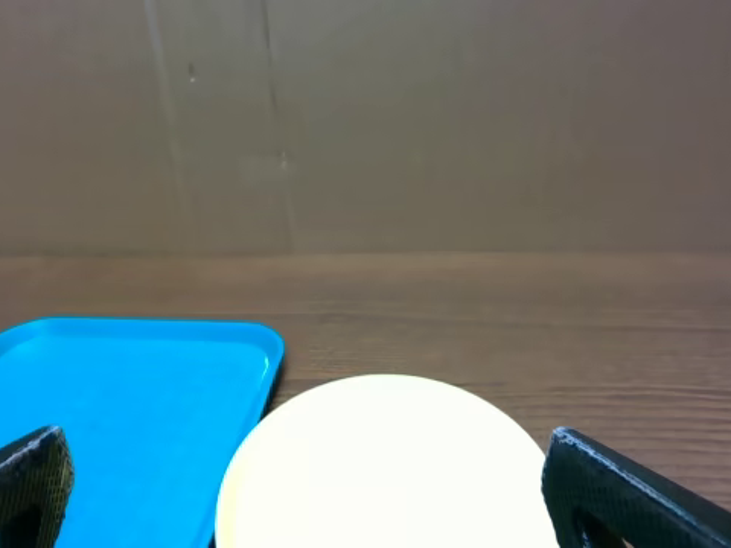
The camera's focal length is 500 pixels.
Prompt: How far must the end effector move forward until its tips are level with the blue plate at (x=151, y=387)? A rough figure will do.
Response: about 11in

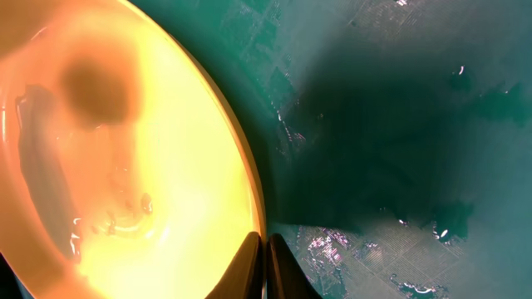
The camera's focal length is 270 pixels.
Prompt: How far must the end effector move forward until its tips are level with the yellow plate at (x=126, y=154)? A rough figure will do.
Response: about 2in

